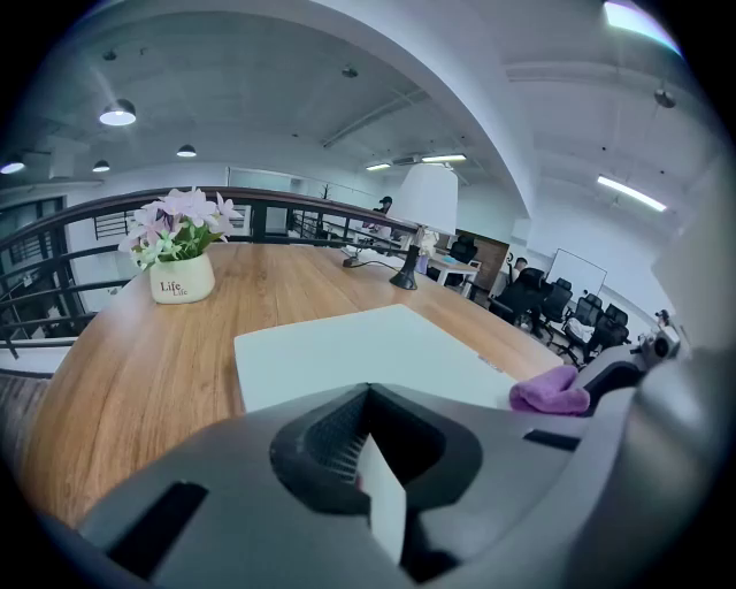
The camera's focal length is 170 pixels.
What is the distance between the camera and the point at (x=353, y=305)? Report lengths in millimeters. 376 mm
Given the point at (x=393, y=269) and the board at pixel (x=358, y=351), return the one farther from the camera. the point at (x=393, y=269)
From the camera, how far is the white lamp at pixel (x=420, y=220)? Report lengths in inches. 16.6 in
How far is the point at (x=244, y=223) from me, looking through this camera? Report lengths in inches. 146.3 in
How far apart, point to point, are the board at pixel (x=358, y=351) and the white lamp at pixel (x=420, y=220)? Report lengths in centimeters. 39.0 cm
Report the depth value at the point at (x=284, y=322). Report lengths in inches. 10.6 in
